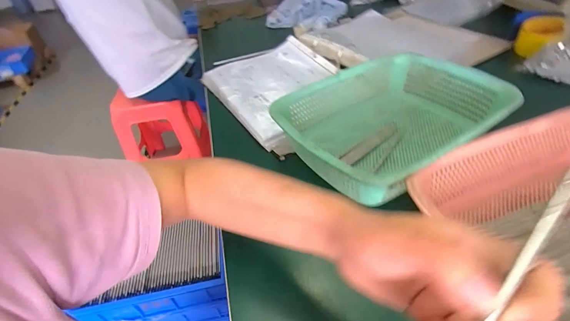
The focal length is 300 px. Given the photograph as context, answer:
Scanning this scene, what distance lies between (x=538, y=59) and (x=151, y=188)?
2.261 ft

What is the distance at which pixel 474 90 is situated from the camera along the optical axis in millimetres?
445

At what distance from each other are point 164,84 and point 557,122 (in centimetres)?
101.5

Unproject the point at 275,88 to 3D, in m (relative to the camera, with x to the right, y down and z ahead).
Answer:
(-0.019, -0.139, 0.589)

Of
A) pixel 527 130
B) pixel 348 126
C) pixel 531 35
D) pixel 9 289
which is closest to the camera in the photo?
pixel 9 289

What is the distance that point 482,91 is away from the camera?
43.6 centimetres

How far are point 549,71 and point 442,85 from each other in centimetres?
22.9

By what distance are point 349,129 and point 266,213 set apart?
0.305m

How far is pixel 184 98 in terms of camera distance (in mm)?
1087

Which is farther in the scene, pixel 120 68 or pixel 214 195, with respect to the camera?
pixel 120 68

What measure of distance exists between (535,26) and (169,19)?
986 mm

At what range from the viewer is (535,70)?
549 millimetres

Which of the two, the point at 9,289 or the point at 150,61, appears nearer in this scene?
the point at 9,289

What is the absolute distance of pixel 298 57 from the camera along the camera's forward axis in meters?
0.655

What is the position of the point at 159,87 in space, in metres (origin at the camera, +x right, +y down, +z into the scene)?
(-0.428, -0.249, 1.035)

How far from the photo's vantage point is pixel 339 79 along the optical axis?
48.5 cm

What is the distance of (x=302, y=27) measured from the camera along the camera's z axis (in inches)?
31.51

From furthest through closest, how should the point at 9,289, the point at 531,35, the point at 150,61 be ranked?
the point at 150,61 > the point at 531,35 > the point at 9,289

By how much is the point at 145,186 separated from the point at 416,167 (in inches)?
10.30

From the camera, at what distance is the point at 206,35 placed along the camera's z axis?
2.951ft

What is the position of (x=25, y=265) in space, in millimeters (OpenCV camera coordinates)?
(-146, 59, 172)

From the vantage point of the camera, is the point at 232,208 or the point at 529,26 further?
the point at 529,26

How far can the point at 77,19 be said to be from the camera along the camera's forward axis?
2.901 feet
